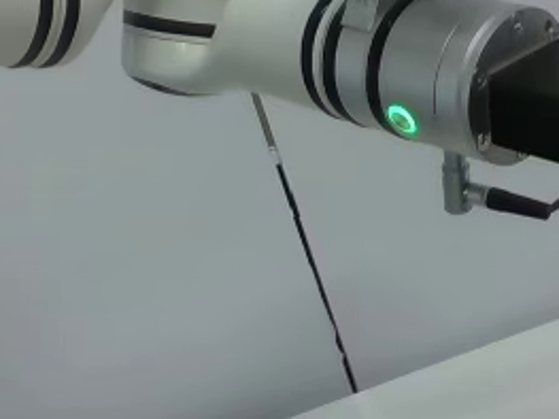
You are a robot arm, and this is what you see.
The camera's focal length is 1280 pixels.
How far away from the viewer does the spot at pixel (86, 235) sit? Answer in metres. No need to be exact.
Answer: 0.83 metres.
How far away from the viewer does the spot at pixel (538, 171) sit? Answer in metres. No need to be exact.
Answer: 0.87 metres.
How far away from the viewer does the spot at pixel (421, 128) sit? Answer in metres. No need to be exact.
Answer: 0.47 metres.
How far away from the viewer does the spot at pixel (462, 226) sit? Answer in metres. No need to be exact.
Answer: 0.86 metres.
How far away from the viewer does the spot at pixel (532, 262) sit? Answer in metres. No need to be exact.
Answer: 0.87 metres.
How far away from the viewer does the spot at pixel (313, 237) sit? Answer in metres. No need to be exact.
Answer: 0.85 metres.
